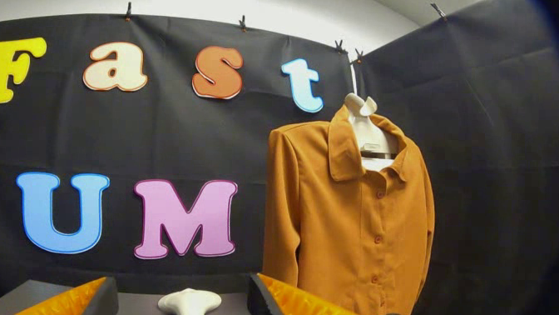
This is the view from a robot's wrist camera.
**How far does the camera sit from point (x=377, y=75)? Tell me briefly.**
The scene depth at point (x=377, y=75) is 1.41 metres.

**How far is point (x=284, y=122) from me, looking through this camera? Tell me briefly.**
Point (x=284, y=122) has a depth from the camera of 1.10 metres.

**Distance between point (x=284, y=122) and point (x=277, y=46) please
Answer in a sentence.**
The direct distance between point (x=284, y=122) and point (x=277, y=46) works out to 0.45 metres.

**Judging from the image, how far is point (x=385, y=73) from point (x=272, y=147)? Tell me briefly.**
Straight-line distance, point (x=385, y=73) to point (x=272, y=147): 1.19 metres.

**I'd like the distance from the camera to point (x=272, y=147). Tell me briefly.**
The distance between the lens and point (x=272, y=147) is 0.48 metres.

